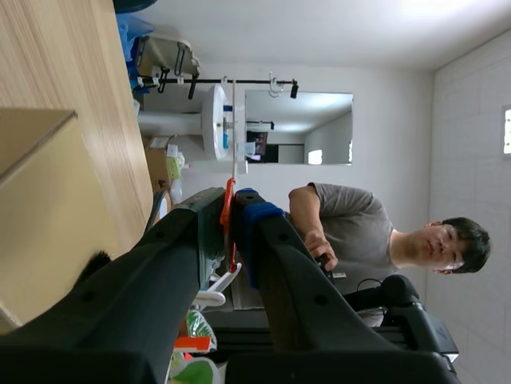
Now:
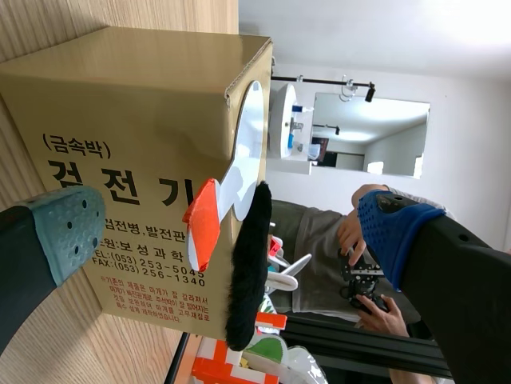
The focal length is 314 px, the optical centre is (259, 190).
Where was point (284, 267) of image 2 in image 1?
[213, 282]
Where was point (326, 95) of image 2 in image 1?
[256, 92]
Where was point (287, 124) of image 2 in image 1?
[219, 124]
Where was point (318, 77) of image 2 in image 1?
[245, 75]
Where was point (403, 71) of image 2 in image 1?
[326, 64]
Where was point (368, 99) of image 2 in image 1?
[293, 96]
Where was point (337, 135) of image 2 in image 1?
[273, 129]
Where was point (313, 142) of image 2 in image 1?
[249, 140]
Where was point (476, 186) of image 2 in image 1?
[401, 166]
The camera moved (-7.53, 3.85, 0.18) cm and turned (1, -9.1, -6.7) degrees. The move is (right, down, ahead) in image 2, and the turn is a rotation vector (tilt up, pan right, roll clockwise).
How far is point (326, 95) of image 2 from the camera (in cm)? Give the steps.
In image 1: (256, 92)
Lens distortion: small
With the camera's turn undone = (256, 92) rotated by (-1, 9.1, 6.7) degrees = (317, 100)
Shift in x = 317 - 326 = -9 px, too small to triangulate
Depth by eye: about 256.8 cm
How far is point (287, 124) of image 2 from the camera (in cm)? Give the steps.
In image 1: (219, 124)
Lens distortion: small
With the camera's turn undone = (219, 124) rotated by (-1, 9.1, 6.7) degrees = (277, 129)
Shift in x = 277 - 287 = -10 px
Pixels from centre = 277 - 259 = 18 px
Depth = (focal length * move right - pixels from centre * move ahead) / shift = (314 * (-7.53) - 18 * 0.18) / (-10) = (-2364.42 - 3.24) / (-10) = -2367.66 / (-10) = 236.8 cm
